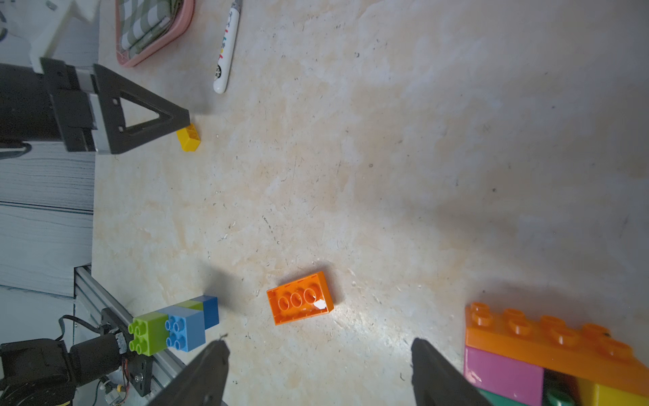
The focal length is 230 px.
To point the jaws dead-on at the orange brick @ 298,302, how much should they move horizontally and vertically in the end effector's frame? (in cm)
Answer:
Go 2.1 centimeters left and 7.1 centimeters down.
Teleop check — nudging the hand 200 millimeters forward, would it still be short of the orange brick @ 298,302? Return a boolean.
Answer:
False
